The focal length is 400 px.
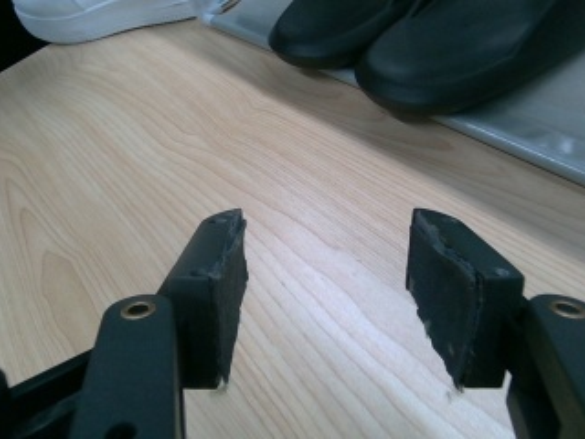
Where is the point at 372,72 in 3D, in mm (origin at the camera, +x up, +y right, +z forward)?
(91, 49, 245)

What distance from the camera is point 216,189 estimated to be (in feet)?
0.86

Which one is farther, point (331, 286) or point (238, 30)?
point (238, 30)

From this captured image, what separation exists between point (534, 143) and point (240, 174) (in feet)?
0.58

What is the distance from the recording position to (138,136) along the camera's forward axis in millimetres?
319

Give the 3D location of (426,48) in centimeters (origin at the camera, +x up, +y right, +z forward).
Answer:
(10.5, 8.2, 24.2)

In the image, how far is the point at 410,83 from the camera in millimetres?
229

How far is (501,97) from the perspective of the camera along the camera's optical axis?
0.804 feet

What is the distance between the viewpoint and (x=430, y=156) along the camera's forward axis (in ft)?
0.78

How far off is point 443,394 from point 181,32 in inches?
16.00

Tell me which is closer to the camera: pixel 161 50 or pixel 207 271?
pixel 207 271

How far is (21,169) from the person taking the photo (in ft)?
1.08

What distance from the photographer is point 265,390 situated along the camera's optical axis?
17.9 centimetres

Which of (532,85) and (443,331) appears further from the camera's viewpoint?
(532,85)

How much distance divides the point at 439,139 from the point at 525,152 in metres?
0.05

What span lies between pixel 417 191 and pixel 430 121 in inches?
2.31

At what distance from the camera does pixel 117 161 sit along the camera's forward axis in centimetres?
30.5

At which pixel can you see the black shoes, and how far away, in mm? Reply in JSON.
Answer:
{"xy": [439, 35], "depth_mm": 247}
